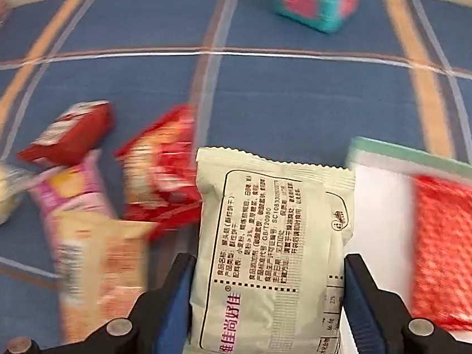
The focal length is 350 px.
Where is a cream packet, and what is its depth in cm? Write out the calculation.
Position in the image: (273, 271)
Edge pixels: (196, 262), (343, 274)
Size in the image = √((343 - 196)² + (274 - 262)²) = 147 px
Actual size ≈ 4.8 cm
Depth = focal length × actual size / size in the image = 350 × 4.8 / 147 = 11.4 cm
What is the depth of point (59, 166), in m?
0.23
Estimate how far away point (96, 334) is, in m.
0.07
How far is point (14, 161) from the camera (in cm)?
25.3
